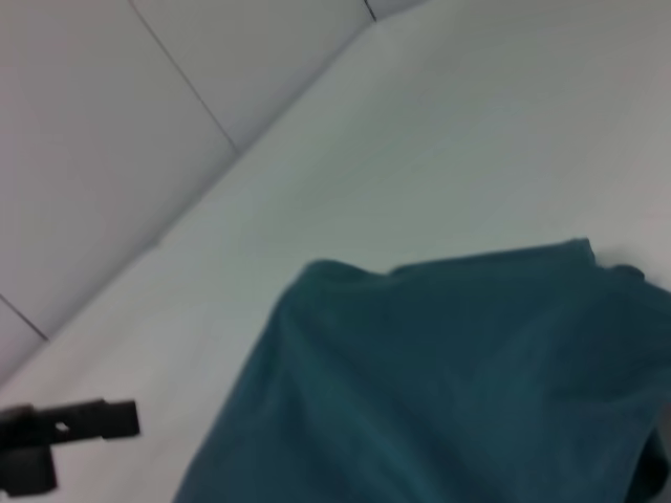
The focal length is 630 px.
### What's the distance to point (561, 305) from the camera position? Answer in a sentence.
By my estimate, point (561, 305) is 35.9 cm from the camera.

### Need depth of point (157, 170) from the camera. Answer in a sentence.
The photo places point (157, 170) at a depth of 90.4 cm.

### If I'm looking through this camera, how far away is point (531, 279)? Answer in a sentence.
The range from the camera to point (531, 279) is 38.9 cm.

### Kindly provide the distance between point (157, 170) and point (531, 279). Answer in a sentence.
The direct distance between point (157, 170) and point (531, 279) works out to 65.2 cm.

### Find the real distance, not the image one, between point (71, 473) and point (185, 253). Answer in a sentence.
As the crow flies, point (71, 473) to point (185, 253) is 31.8 cm.

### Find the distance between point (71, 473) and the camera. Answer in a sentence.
The distance from the camera to point (71, 473) comes out to 51.2 cm.

